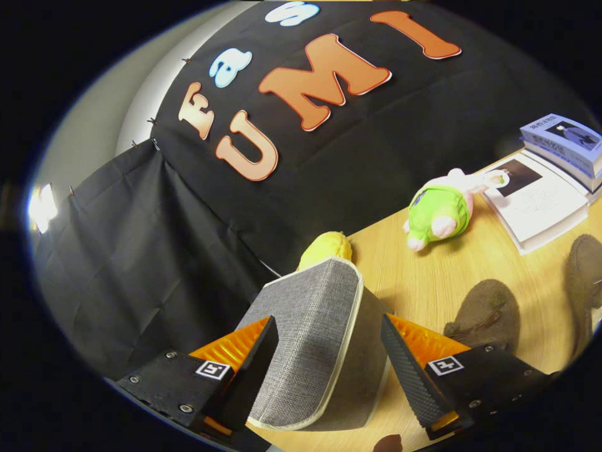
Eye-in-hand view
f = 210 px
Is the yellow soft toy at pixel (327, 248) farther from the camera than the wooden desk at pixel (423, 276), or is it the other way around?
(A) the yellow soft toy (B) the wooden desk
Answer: A
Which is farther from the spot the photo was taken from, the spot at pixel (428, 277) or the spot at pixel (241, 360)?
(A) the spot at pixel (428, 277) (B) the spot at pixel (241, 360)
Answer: A
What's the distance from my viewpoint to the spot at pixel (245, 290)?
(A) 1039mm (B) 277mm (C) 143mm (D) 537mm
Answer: A
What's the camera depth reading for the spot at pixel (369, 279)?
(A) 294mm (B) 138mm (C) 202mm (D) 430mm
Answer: D
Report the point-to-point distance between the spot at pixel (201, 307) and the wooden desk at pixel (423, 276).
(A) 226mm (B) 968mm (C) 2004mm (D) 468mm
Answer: B
